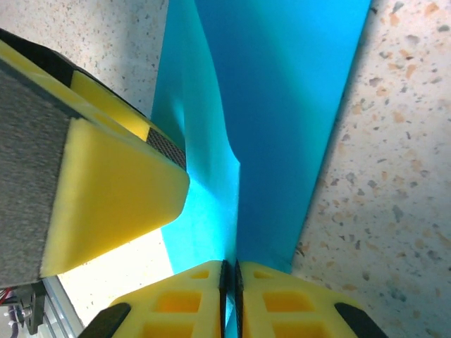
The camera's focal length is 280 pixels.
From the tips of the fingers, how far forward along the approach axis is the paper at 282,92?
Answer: It's 0.026 m.
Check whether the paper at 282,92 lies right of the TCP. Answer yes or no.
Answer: yes
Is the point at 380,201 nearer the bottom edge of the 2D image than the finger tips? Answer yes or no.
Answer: No.
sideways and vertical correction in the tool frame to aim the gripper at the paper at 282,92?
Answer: It's 0.017 m to the right and 0.055 m up in the gripper's frame.
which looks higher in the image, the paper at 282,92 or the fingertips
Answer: In the image, the paper at 282,92 appears higher than the fingertips.
